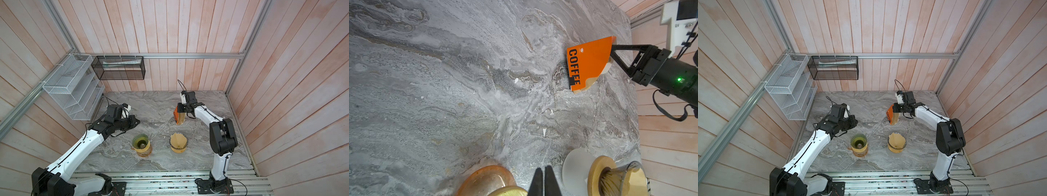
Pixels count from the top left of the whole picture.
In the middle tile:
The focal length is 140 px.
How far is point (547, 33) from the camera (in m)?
0.37
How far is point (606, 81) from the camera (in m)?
0.52
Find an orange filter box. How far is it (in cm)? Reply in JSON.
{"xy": [588, 63], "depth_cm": 36.1}
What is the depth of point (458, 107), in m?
0.24
